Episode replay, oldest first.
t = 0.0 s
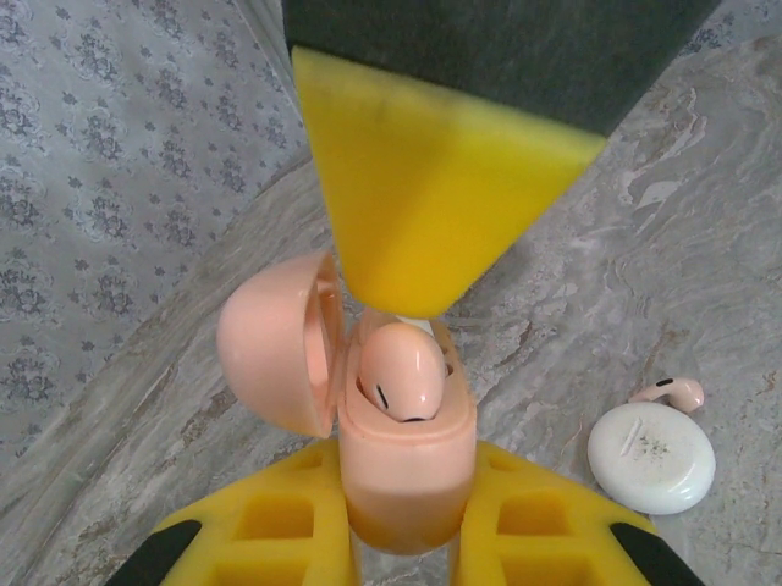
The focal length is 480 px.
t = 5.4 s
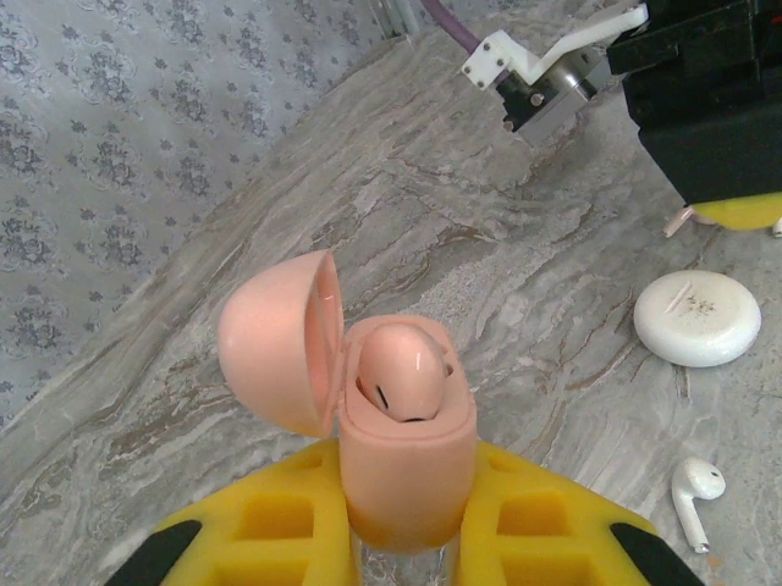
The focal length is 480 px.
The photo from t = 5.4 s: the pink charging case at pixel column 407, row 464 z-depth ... 6.1 cm
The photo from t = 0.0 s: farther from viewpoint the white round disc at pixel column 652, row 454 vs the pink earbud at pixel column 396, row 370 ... the white round disc
